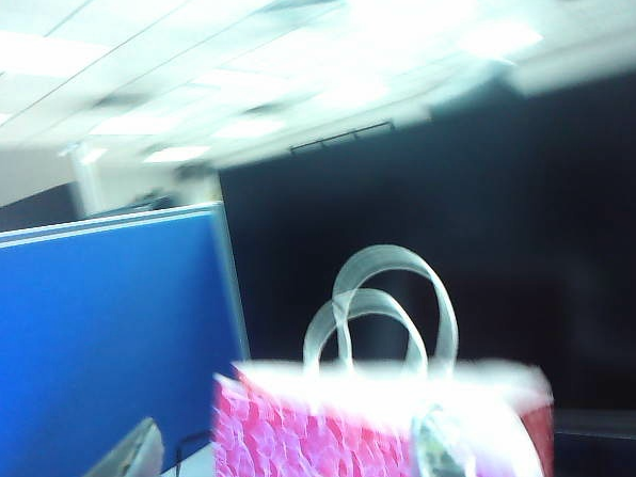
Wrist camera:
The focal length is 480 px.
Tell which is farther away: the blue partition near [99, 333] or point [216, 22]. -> Point [216, 22].
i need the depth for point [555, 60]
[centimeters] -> 486.5 centimeters.
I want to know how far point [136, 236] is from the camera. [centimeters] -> 86.9 centimeters.
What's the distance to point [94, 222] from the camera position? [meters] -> 0.814 meters.
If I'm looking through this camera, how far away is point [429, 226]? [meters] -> 0.562 meters.
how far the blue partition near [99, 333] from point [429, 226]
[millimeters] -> 565 millimeters.
